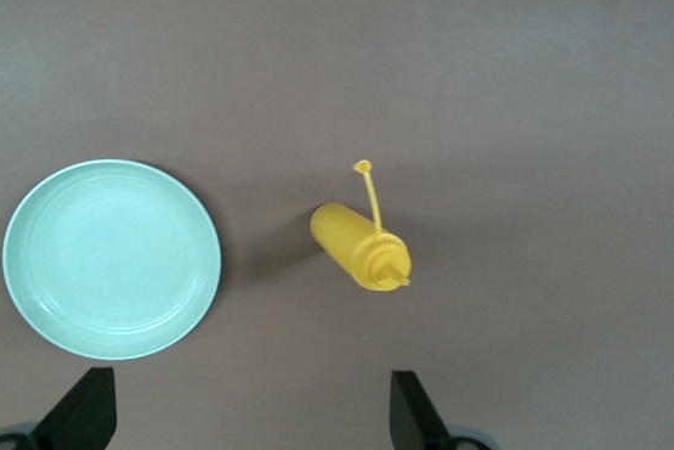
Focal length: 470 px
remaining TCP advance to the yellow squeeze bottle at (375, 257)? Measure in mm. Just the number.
193

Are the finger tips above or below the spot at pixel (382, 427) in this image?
above

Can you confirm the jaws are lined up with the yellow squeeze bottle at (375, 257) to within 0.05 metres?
no

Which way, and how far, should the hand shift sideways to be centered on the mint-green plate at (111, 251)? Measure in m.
left by 0.16

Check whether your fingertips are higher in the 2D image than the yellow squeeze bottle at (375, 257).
no

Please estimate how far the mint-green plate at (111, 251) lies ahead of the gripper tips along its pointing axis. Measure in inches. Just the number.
12

